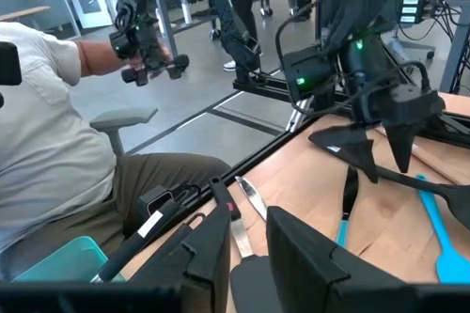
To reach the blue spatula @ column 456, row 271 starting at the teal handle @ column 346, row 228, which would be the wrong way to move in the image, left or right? Left.
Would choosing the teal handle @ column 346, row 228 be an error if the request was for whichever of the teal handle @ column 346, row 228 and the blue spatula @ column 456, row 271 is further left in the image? No.
